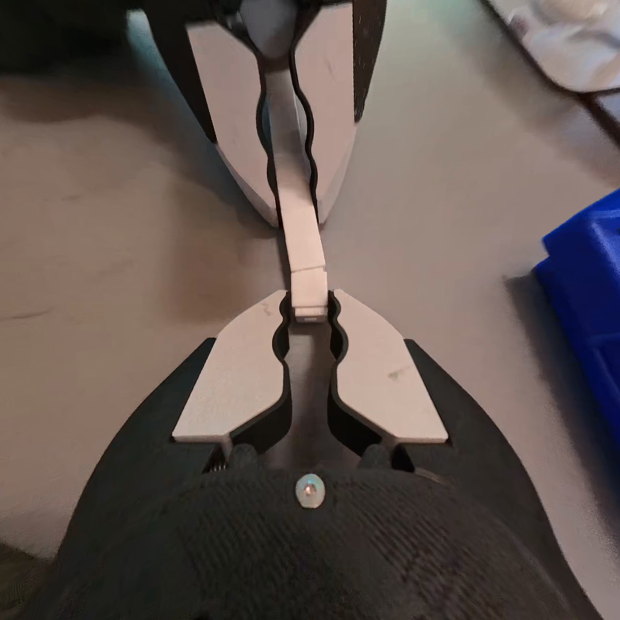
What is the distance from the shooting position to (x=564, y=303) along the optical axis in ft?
0.521

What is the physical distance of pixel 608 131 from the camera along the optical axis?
23.0cm

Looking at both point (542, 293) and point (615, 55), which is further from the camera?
point (615, 55)

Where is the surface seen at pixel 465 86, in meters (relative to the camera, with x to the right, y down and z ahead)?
(0.139, -0.200, 0.232)

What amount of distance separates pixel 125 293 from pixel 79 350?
0.121 feet

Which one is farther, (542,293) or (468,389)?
(542,293)

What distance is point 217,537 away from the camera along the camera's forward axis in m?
0.044

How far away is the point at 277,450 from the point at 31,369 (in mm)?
134

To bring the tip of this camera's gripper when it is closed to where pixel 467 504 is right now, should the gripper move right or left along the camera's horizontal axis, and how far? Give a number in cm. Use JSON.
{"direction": "right", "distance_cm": 2.9}

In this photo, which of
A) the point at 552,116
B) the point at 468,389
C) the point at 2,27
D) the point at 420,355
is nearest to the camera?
the point at 420,355

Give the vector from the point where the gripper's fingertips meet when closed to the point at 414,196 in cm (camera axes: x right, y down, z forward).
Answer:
(7.6, -7.5, 4.6)

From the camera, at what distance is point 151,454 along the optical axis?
0.195 ft

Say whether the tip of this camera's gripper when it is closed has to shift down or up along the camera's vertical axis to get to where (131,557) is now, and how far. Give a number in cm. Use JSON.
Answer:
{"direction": "down", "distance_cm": 4.8}

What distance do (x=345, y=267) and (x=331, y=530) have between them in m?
0.141

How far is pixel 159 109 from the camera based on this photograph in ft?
0.635

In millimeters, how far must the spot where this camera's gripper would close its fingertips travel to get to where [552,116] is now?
284

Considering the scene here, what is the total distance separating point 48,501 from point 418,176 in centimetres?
28.6

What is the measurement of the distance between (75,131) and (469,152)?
0.292 m

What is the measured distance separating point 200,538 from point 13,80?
0.320 metres

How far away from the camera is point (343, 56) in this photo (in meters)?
0.114

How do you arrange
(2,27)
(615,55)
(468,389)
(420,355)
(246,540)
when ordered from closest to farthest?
1. (246,540)
2. (420,355)
3. (468,389)
4. (2,27)
5. (615,55)

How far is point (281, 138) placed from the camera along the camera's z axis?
17.2 centimetres

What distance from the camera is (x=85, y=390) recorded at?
0.439 ft

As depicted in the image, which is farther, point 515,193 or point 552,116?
point 552,116

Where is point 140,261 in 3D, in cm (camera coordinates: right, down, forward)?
(-10.2, -2.9, 15.7)

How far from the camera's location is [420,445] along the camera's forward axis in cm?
6.2

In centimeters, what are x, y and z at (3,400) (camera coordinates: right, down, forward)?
(-15.2, 4.5, 12.9)
